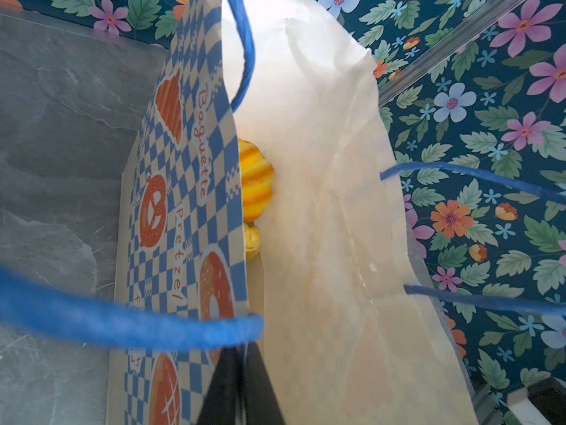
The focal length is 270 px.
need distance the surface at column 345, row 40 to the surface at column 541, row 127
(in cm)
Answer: ~60.4 cm
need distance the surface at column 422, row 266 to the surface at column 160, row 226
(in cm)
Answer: ~71.3 cm
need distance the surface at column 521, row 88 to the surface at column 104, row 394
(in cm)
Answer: ~87.4 cm
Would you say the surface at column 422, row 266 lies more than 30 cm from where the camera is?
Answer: yes
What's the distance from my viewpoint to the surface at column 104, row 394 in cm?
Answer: ~25.4 cm
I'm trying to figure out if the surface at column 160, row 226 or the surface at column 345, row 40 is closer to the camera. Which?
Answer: the surface at column 160, row 226
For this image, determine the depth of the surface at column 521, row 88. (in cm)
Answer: ~62.3 cm
